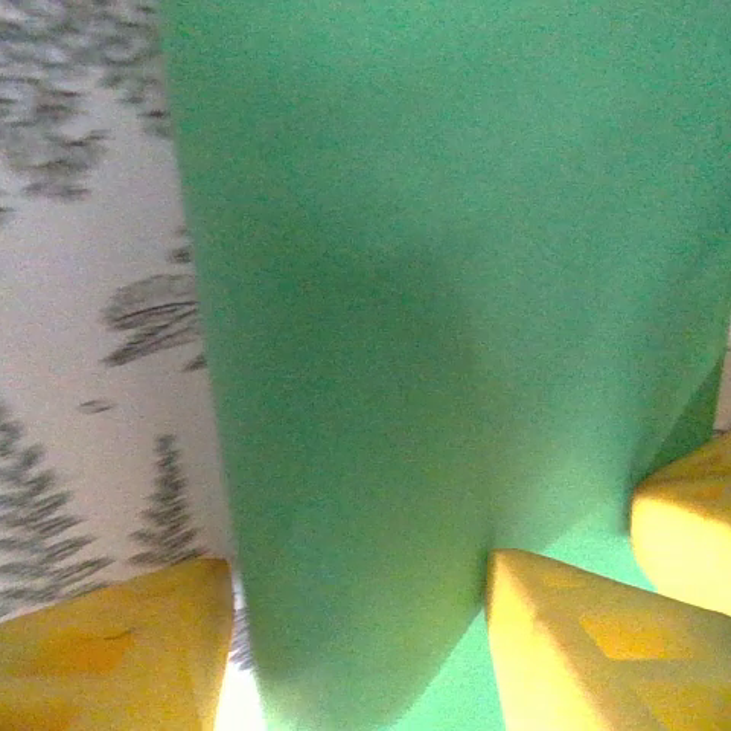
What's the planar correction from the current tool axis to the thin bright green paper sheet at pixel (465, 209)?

The gripper should go 1.4cm right and 5.6cm up.

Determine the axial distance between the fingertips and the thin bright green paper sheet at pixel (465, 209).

1.2cm or so.

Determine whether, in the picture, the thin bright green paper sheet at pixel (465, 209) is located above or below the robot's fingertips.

The thin bright green paper sheet at pixel (465, 209) appears above the robot's fingertips in the picture.

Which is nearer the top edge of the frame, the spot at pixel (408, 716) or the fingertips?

The fingertips are nearer the top of the frame than the spot at pixel (408, 716).

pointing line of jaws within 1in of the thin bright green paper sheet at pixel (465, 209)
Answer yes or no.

no

